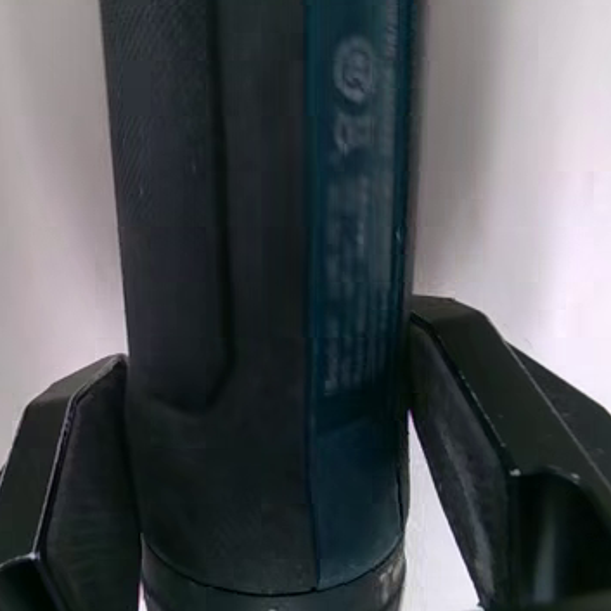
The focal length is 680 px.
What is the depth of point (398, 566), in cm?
9.2
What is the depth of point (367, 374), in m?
0.08
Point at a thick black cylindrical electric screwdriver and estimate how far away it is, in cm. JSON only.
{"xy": [258, 11], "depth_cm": 6.3}
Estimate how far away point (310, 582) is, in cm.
8.3
